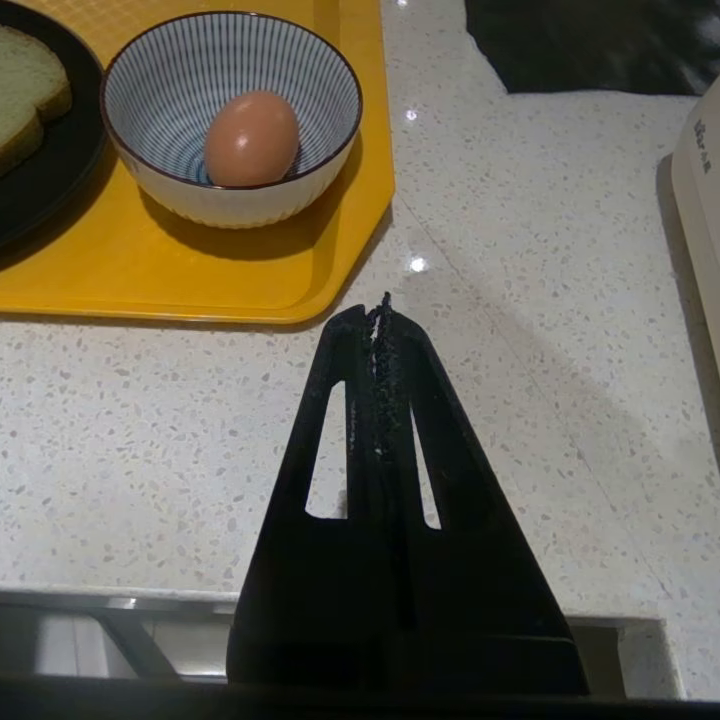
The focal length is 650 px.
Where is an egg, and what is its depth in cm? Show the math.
Pixel: (252, 138)
Endpoints: (206, 139), (299, 139)
Span in pixels = 299 - 206 = 93 px
True span ~ 4.3 cm
Depth = focal length * true span / span in pixels = 650 * 4.3 / 93 = 30.1 cm
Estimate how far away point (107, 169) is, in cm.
33.4
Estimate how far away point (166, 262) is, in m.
0.310
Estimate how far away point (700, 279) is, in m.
0.302
